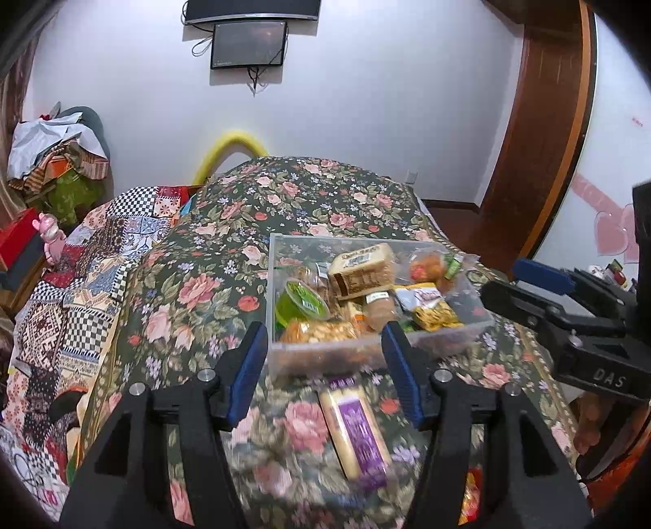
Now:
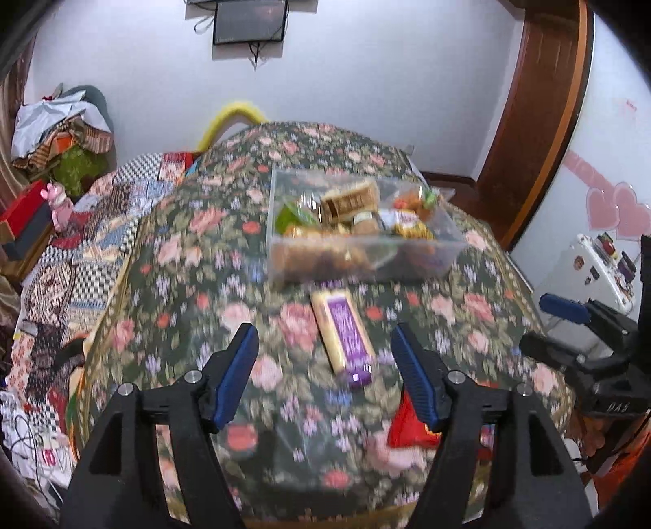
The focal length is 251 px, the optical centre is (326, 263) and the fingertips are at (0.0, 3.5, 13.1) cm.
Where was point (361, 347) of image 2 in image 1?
[376, 454]
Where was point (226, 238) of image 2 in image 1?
[220, 317]
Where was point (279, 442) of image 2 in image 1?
out of view
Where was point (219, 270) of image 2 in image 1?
[213, 359]
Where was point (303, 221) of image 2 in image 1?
[308, 312]
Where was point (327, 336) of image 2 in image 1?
[339, 442]
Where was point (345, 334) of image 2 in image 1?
[359, 440]
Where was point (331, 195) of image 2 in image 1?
[340, 268]
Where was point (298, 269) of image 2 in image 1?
[304, 367]
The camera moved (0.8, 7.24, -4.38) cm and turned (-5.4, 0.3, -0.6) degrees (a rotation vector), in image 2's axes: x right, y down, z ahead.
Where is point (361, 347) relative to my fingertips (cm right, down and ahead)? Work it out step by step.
Match in image 1: (376, 454)
Lens distortion: too large to triangulate
Estimated depth: about 23.2 cm
Right of the camera: about 3.4 cm
Down from the camera: about 8.2 cm
From the fingertips = (right, down, depth) - fingertips = (3.4, 8.2, 23.2) - (0.0, 3.5, 13.1) = (3.4, 4.7, 10.1) cm
Between the fingers? no
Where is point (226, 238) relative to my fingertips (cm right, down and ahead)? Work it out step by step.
Match in image 1: (220, 317)
Lens distortion: too large to triangulate
Estimated depth: about 32.8 cm
Right of the camera: about -13.9 cm
Down from the camera: about -3.4 cm
From the fingertips = (right, down, depth) - fingertips = (-13.9, -3.4, 32.8) - (0.0, 3.5, 13.1) = (-13.9, -6.9, 19.7) cm
Between the fingers? no
